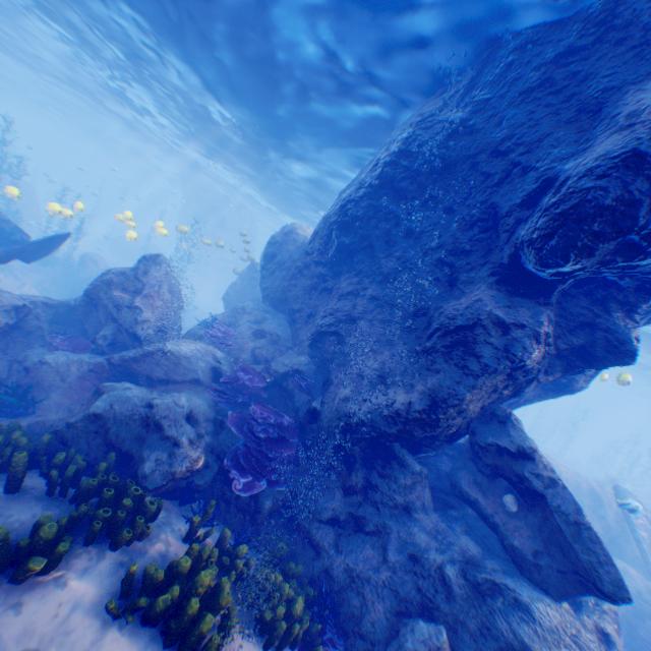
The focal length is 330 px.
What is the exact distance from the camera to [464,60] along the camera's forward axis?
7.88m

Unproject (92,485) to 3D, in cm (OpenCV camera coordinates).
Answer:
(-351, 241, 490)

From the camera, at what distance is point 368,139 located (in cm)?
1334

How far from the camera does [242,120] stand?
55.9 feet

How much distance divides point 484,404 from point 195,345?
763cm

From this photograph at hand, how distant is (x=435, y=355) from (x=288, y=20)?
1003cm

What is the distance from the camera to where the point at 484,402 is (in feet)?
22.6

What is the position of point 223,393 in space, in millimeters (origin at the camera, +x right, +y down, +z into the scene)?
(-2711, 1794, 8633)

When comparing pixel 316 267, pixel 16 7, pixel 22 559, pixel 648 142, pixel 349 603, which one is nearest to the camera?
pixel 22 559

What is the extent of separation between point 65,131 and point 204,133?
46970 millimetres

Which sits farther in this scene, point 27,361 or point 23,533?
point 27,361

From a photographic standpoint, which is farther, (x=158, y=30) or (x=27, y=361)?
(x=158, y=30)

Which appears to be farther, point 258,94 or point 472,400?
point 258,94

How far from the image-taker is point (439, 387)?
6332 mm

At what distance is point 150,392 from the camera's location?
22.8 ft

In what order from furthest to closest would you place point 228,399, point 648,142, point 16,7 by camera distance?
point 16,7
point 228,399
point 648,142

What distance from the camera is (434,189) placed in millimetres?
8234

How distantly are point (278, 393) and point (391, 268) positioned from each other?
191 inches

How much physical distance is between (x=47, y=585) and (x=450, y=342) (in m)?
7.01

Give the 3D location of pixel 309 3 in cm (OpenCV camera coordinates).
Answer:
(-40, -818, 827)

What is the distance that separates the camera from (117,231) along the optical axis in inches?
2960

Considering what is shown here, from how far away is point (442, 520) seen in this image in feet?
22.4

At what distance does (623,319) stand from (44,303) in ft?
48.9
